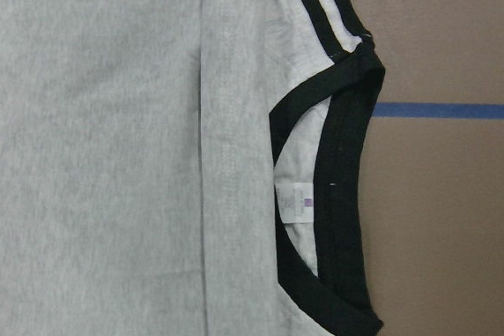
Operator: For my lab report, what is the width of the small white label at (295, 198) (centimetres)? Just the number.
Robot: 2.2
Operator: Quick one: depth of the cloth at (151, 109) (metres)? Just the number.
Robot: 0.267
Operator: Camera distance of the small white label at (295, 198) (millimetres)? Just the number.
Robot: 255
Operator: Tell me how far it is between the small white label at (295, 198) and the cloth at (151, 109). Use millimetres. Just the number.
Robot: 111
